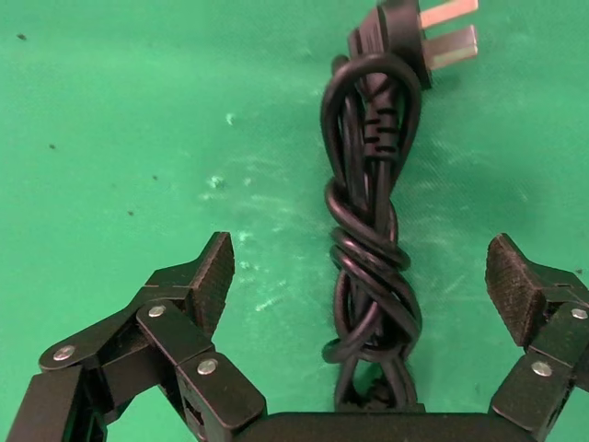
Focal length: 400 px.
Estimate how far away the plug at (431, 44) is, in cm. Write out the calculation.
Actual size ≈ 4.7 cm
Edges: (349, 44), (476, 44)
Apparent size = 476 - 349 = 127 px
Depth = focal length × actual size / apparent size = 400 × 4.7 / 127 = 14.8 cm
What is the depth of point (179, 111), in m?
0.18
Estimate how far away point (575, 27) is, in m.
0.16
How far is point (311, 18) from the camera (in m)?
0.17
